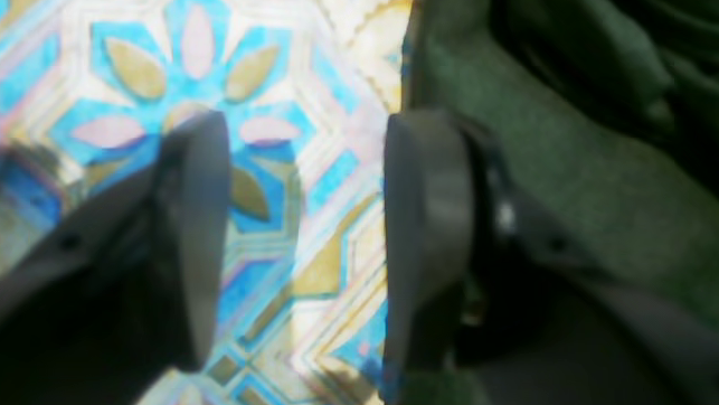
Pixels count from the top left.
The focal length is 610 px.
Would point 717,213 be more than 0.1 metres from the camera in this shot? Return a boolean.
true
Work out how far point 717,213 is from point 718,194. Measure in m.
approx. 0.007 metres
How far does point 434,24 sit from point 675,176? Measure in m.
approx. 0.106 metres
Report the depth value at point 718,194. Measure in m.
approx. 0.231 metres
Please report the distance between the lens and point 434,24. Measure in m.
approx. 0.177 metres
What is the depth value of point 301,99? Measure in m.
approx. 0.169 metres
